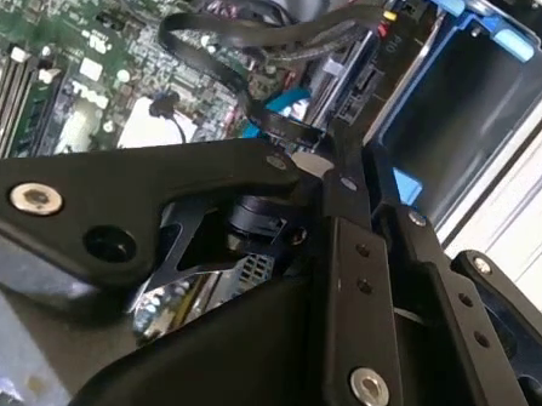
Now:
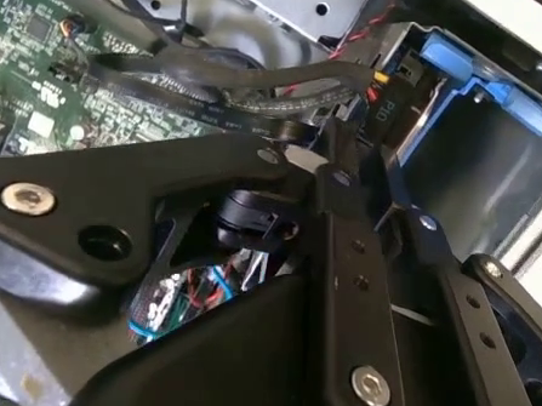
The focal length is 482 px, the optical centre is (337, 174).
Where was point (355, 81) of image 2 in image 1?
[368, 21]
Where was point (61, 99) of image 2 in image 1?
[107, 46]
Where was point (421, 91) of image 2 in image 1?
[423, 25]
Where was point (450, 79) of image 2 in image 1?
[448, 15]
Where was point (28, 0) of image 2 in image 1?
out of view
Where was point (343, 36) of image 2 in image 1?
out of view
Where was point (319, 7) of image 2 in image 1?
out of view
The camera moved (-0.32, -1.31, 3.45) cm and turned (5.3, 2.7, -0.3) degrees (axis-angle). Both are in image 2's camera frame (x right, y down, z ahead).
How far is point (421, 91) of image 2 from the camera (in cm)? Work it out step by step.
In image 1: (423, 25)
Lens distortion: small
Corrected for the turn = (423, 25) rotated by (-5.3, -2.7, 0.3) degrees = (399, 74)
Parallax in x = 399 − 421 = -22 px
Pixels from centre = 399 − 337 = 62 px
Depth = (focal length × move right − pixels from centre × move ahead) ÷ parallax = (482 × (-0.32) − 62 × 3.45) ÷ (-22) = (-154.24 − 213.9) ÷ (-22) = -368.14 ÷ (-22) = 16.7 cm
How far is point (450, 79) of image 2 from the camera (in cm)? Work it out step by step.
In image 1: (448, 15)
Lens distortion: small
Corrected for the turn = (448, 15) rotated by (-5.3, -2.7, 0.3) degrees = (423, 65)
Parallax in x = 423 − 450 = -27 px
Pixels from centre = 423 − 337 = 86 px
Depth = (focal length × move right − pixels from centre × move ahead) ÷ parallax = (482 × (-0.32) − 86 × 3.45) ÷ (-27) = (-154.24 − 296.7) ÷ (-27) = -450.94 ÷ (-27) = 16.7 cm
